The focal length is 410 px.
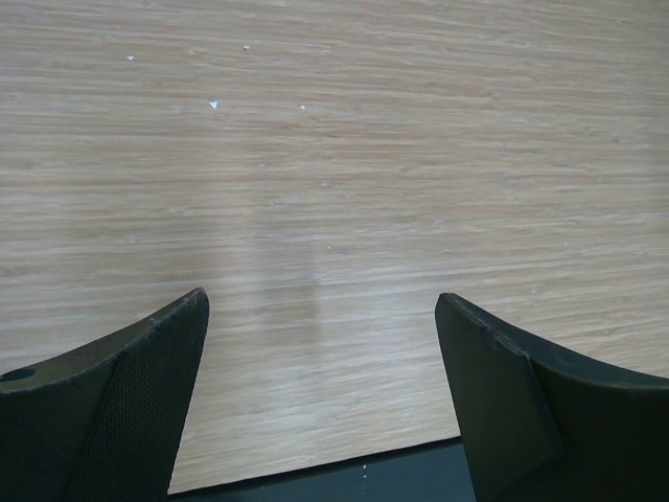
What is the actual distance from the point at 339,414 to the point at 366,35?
0.30 meters

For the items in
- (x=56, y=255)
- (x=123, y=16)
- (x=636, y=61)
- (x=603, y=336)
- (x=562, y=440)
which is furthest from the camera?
(x=636, y=61)

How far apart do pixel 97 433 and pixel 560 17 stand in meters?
0.48

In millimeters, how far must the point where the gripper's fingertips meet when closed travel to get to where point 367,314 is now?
166

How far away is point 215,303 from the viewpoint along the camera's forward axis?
0.929ft

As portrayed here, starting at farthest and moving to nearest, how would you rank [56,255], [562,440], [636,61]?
[636,61], [56,255], [562,440]

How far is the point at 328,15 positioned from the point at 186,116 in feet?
0.47

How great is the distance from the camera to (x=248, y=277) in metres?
0.29

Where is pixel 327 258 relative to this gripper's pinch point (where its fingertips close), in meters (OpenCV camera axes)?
(-0.002, -0.014, 0.157)

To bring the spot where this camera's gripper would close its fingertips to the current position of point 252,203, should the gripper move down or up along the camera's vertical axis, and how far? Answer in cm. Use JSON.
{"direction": "up", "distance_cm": 5.4}

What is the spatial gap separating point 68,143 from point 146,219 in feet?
0.23

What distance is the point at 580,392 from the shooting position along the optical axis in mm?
68

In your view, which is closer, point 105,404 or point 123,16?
point 105,404

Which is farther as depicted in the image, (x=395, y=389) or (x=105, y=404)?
(x=395, y=389)

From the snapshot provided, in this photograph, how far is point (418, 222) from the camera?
0.33 meters

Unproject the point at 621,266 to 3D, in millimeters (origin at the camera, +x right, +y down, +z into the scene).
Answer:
(267, 12, 379)

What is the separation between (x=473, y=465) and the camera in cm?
11.6

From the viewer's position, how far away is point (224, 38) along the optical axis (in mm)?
303

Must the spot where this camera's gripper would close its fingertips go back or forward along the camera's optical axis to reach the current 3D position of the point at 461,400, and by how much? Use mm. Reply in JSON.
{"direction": "back", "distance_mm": 24}

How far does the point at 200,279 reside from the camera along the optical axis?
0.28 metres

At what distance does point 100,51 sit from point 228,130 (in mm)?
99

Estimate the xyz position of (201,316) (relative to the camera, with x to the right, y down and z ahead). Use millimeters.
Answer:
(-46, 22, 140)

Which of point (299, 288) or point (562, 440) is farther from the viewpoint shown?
point (299, 288)

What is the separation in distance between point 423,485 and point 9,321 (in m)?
0.30

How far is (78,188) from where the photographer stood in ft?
0.88

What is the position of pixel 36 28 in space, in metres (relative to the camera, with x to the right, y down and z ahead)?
(-0.199, -0.149, 0.270)

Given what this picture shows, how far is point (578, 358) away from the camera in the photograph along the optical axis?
0.291ft
